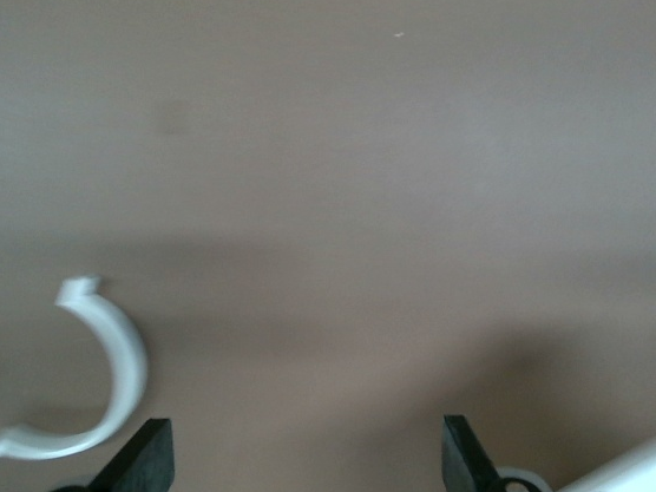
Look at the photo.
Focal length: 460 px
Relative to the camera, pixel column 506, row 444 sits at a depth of 46.6 centimeters.
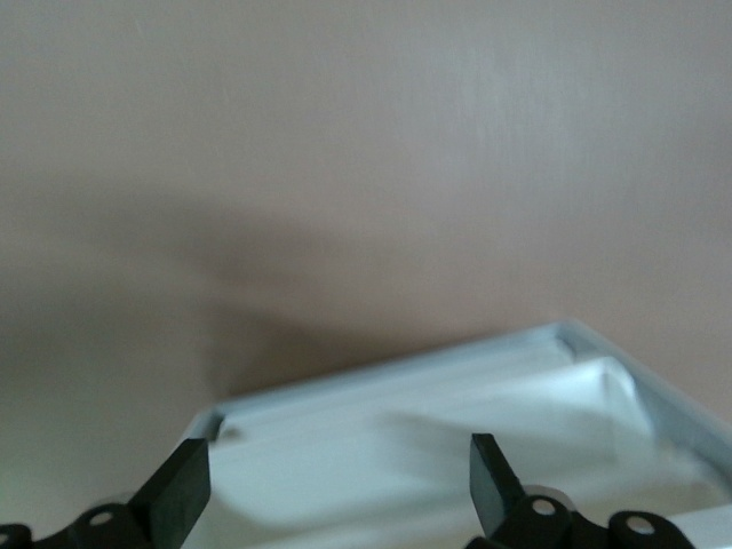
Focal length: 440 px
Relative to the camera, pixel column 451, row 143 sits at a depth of 29.6 centimeters.
